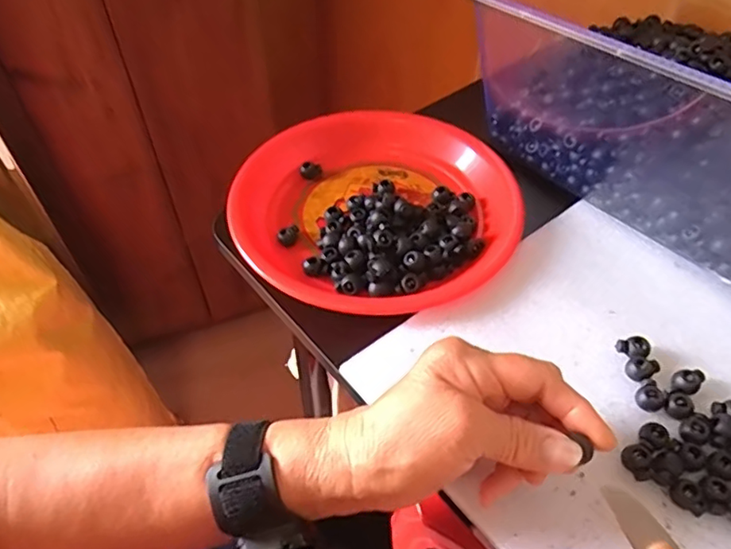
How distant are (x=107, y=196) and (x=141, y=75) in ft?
0.77

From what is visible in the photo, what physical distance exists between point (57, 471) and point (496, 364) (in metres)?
0.23

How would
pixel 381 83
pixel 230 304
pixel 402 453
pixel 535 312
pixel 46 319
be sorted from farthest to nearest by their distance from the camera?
pixel 230 304 > pixel 381 83 > pixel 46 319 > pixel 535 312 > pixel 402 453

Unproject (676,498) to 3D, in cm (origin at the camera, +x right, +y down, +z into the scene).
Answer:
(16.8, 12.1, 31.6)

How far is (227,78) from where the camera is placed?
889mm

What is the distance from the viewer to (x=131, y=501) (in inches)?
11.37

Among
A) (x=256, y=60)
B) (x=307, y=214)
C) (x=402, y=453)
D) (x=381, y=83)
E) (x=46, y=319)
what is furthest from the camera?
(x=381, y=83)

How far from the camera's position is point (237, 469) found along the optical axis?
0.29m

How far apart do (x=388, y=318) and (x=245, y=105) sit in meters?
0.66

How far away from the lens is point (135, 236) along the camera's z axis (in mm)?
1056

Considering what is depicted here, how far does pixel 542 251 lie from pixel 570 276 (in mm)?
30

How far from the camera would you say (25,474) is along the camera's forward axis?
291mm

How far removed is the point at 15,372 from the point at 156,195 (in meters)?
0.38

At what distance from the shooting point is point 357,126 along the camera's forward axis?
0.51 m

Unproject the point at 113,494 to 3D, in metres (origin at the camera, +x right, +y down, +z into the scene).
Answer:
(-0.129, 0.113, 0.289)

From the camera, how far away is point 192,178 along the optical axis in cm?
101.0

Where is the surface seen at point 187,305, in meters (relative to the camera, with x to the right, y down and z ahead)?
(-0.373, 0.064, 1.184)

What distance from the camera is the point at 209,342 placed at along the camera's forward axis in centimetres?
123.0

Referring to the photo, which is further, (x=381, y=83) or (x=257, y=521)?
(x=381, y=83)

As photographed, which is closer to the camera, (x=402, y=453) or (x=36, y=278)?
(x=402, y=453)

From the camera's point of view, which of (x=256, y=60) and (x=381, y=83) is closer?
(x=256, y=60)

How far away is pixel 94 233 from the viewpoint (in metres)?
1.02

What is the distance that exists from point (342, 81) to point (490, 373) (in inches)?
38.08
